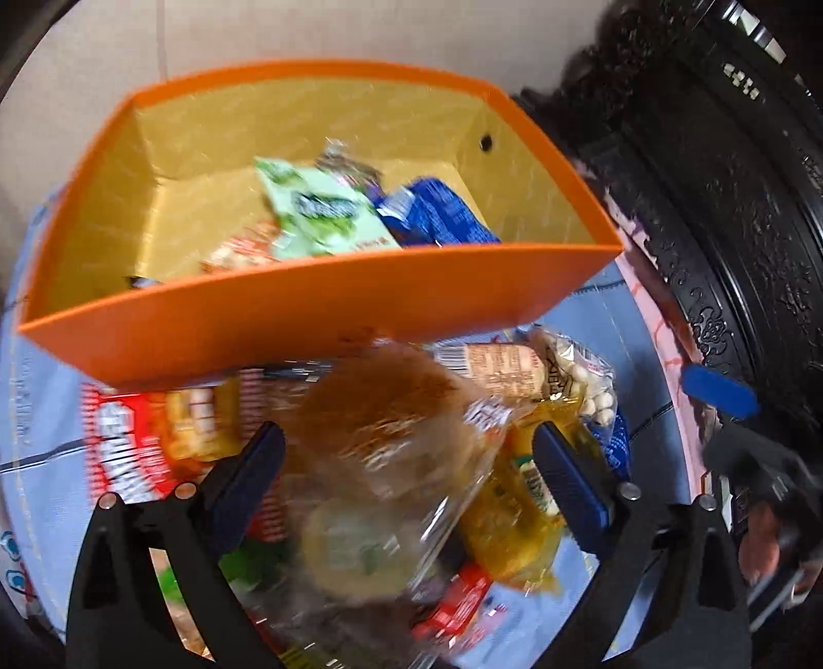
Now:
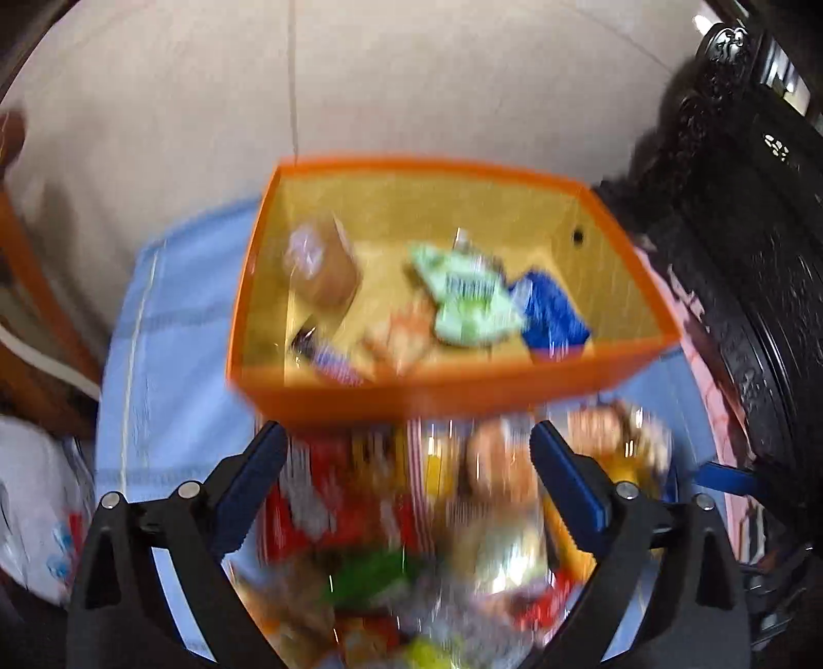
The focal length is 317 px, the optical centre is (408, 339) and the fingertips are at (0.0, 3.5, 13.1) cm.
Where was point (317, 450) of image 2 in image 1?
[140, 409]
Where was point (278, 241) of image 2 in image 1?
[127, 180]
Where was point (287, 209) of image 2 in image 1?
[144, 146]
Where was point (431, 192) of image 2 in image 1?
[301, 102]
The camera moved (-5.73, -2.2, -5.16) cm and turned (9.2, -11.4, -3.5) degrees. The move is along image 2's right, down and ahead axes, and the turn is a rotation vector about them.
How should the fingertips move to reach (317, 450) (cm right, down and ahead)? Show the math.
Same point in image 1: (140, 409)
Lens distortion: too large to triangulate
Depth ≈ 18.5 cm
Right of the camera ≈ -5.8 cm
Down from the camera ≈ 7.0 cm
From the fingertips = (right, down, depth) − fingertips = (-5.8, 7.0, 18.5) − (0.0, 3.5, 13.1) = (-5.8, 3.5, 5.4) cm
Between the fingers? no
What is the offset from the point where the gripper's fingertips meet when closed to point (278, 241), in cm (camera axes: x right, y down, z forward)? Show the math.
Same point in image 1: (127, 180)
Lens distortion: too large to triangulate
Depth ≈ 24.8 cm
Right of the camera ≈ -11.3 cm
Down from the camera ≈ -8.4 cm
From the fingertips = (right, down, depth) − fingertips = (-11.3, -8.4, 24.8) − (0.0, 3.5, 13.1) = (-11.3, -11.9, 11.7) cm
Between the fingers? no
